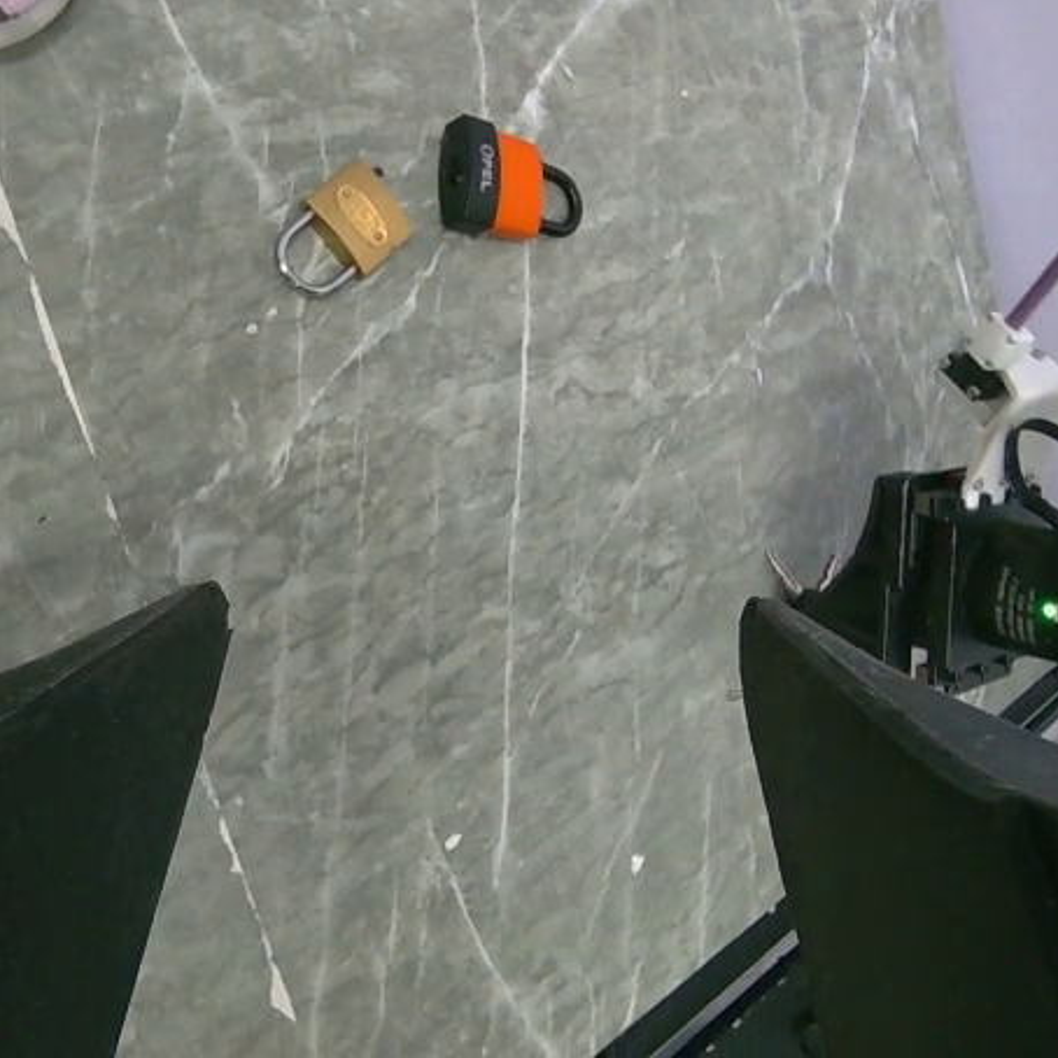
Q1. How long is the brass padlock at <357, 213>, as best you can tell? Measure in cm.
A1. 5.5

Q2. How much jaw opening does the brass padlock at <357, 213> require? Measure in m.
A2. 0.036

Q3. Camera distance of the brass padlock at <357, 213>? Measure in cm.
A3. 36.1

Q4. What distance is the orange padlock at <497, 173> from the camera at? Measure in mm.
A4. 382

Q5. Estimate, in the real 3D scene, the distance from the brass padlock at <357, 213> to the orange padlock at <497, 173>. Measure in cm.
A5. 6.3

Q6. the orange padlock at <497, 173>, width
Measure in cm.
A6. 4.2

